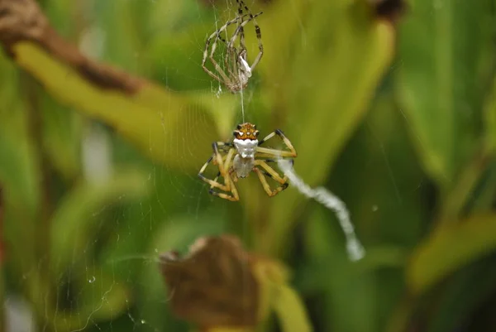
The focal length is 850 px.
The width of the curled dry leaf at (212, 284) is 3cm.
